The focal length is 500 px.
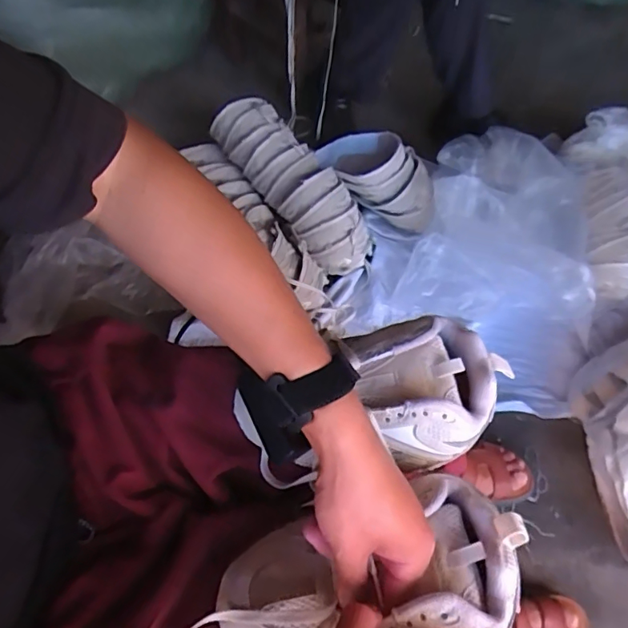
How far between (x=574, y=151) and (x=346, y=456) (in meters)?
0.98

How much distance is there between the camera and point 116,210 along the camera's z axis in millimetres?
300

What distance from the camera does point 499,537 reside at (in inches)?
13.57

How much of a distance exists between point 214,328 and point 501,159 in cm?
86.7

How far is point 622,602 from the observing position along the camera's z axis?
0.77m

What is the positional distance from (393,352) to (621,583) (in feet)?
2.21

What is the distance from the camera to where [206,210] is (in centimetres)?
31.1

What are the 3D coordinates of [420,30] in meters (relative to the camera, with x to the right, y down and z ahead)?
(0.203, -0.543, 0.952)

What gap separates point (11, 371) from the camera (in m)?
0.43

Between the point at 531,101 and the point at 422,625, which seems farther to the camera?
the point at 531,101

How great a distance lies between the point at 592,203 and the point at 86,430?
37.66 inches

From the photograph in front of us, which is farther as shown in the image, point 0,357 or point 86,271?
point 86,271

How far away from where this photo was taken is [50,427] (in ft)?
1.33

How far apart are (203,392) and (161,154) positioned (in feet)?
0.67

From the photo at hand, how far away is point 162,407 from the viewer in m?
0.41

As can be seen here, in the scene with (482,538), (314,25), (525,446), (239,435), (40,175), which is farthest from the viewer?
(314,25)

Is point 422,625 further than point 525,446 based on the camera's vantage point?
No

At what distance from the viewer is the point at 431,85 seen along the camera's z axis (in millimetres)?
1077

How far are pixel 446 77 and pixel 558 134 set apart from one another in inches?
12.35

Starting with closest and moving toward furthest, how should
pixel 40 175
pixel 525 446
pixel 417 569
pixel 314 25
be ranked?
pixel 40 175 → pixel 417 569 → pixel 525 446 → pixel 314 25

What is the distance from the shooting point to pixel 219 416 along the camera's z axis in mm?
420

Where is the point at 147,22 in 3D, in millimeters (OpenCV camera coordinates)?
(-344, -602, 1029)

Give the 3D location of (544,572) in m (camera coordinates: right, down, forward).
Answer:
(0.365, 0.409, 0.789)
